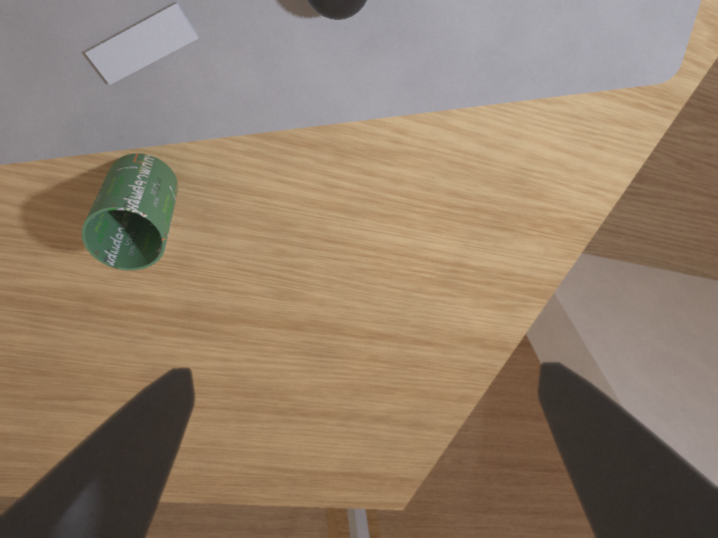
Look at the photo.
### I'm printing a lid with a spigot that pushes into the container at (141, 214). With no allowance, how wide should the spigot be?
roughly 2.0 inches

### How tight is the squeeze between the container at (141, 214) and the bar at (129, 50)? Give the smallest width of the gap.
roughly 2.2 inches

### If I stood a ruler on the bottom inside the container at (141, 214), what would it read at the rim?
roughly 2.7 inches

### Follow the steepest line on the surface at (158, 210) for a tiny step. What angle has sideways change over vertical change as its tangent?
roughly 0°

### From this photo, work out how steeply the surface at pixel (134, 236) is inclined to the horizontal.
roughly 90°

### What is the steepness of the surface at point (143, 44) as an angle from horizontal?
roughly 0°

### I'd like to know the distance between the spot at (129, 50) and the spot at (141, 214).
roughly 4.3 inches

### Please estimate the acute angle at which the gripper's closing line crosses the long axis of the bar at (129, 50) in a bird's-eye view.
roughly 22°

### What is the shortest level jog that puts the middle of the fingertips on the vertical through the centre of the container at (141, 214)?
roughly 7.2 inches

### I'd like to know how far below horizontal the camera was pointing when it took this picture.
roughly 50°

